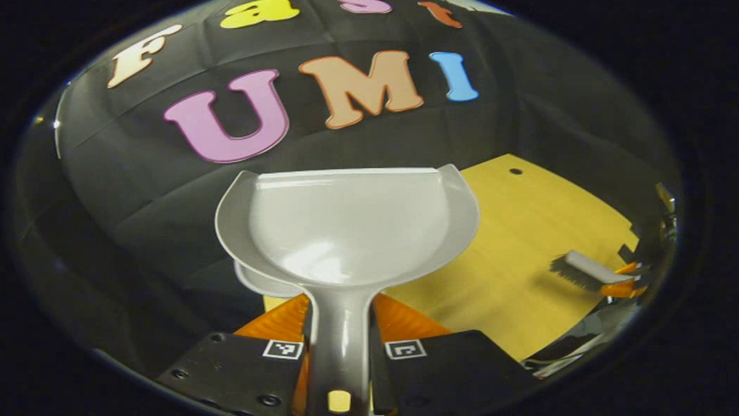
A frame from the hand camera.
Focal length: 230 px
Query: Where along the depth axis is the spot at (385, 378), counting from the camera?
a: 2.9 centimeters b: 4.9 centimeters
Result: b
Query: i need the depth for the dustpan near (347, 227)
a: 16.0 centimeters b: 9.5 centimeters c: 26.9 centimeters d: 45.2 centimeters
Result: a
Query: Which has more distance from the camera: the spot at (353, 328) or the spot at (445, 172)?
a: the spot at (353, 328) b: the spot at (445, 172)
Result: b
